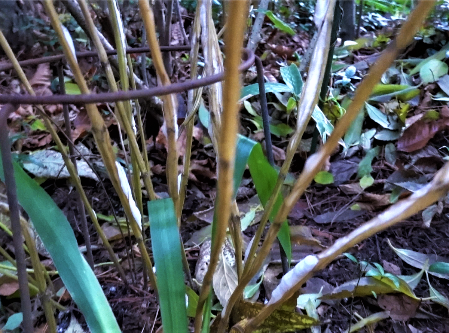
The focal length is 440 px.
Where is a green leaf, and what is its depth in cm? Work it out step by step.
Position in the image: (260, 182)
Edge pixels: (239, 135), (290, 260)
Apparent span = √((290 − 239)² + (260 − 135)²) = 135 px
Actual span ≈ 13.5 cm
Distance from the camera = focal length × actual span ÷ apparent span = 440 × 13.5 ÷ 135 = 44.0 cm
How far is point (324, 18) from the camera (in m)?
0.40
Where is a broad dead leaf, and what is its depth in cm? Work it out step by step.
Position in the image: (225, 274)
Edge pixels: (222, 305), (229, 242)
Apparent span = √((229 − 222)² + (305 − 242)²) = 63 px
Actual span ≈ 8.6 cm
Distance from the camera = focal length × actual span ÷ apparent span = 440 × 8.6 ÷ 63 = 60.1 cm
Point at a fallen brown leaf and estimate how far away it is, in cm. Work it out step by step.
Position in the image: (399, 305)
Edge pixels: (377, 299), (415, 310)
Apparent span = √((415 − 377)² + (310 − 299)²) = 40 px
Actual span ≈ 5.3 cm
Distance from the camera = focal length × actual span ÷ apparent span = 440 × 5.3 ÷ 40 = 58.3 cm
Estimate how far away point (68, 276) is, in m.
0.38
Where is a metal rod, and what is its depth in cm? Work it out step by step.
Position in the image: (269, 141)
Edge pixels: (256, 55), (285, 272)
Apparent span = √((285 − 256)² + (272 − 55)²) = 219 px
Actual span ≈ 25.8 cm
Distance from the camera = focal length × actual span ÷ apparent span = 440 × 25.8 ÷ 219 = 51.8 cm
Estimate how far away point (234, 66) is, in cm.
26.1
